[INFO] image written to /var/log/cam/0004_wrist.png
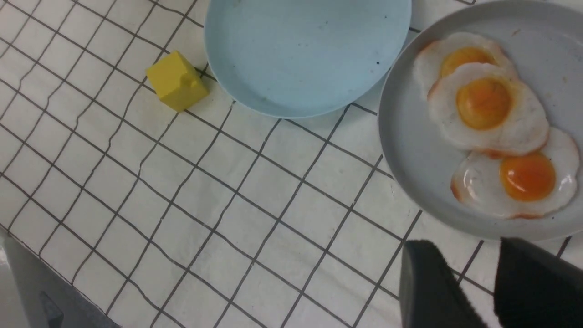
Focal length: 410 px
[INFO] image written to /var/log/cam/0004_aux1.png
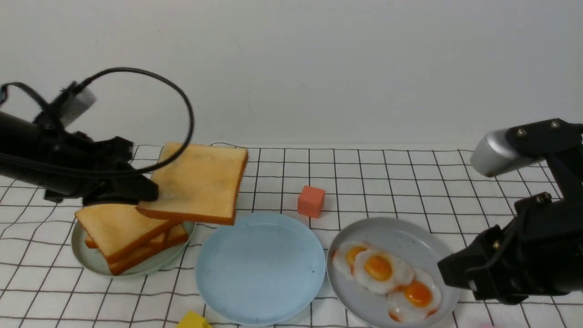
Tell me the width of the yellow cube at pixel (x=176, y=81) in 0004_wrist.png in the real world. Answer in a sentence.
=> It measures about 4.2 centimeters.
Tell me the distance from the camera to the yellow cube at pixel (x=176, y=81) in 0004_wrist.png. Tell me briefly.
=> Around 36.8 centimeters.
